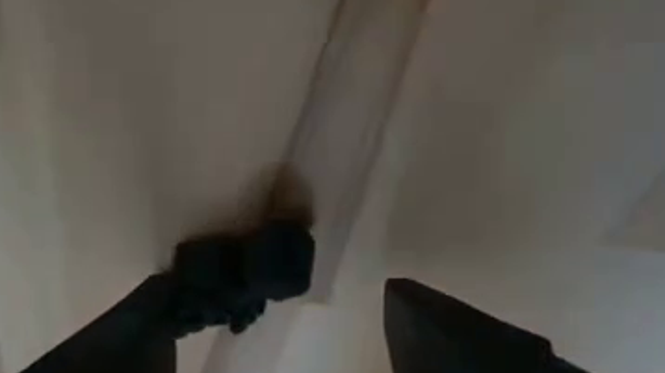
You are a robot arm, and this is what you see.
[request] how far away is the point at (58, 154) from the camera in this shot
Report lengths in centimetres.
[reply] 9.4
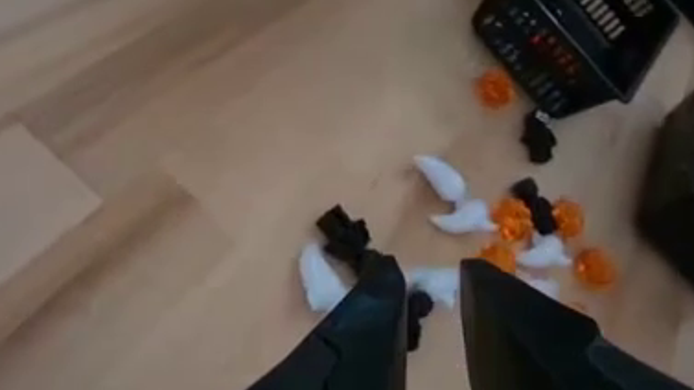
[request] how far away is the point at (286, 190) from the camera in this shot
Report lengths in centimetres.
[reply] 26.4
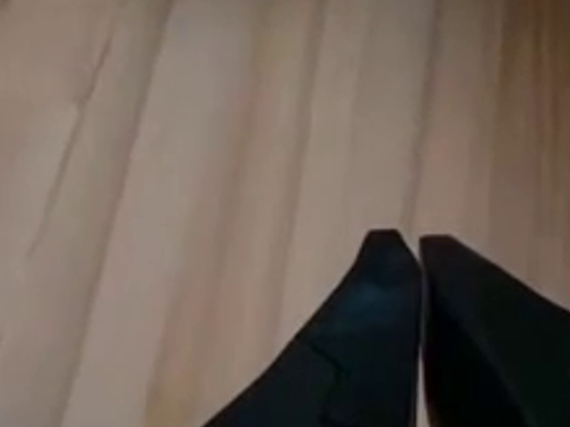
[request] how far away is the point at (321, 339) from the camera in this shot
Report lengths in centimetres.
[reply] 7.6
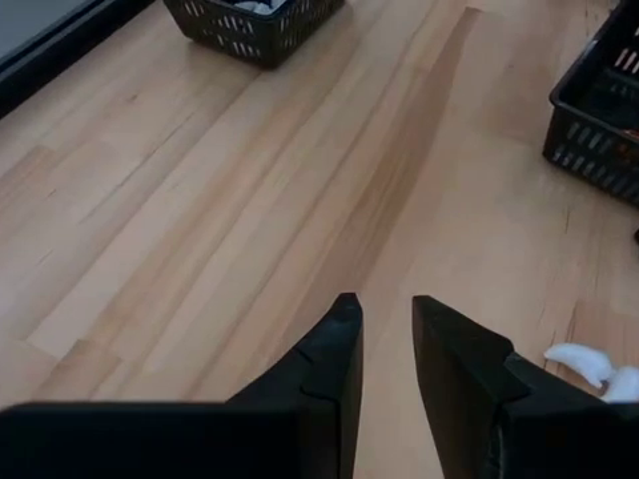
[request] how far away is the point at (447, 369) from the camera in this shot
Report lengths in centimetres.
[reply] 7.8
